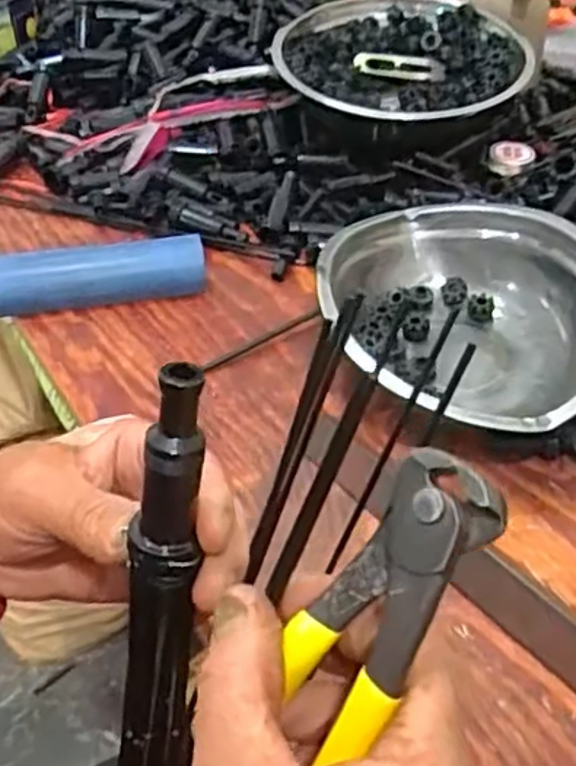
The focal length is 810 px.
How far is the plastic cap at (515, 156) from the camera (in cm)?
69.7
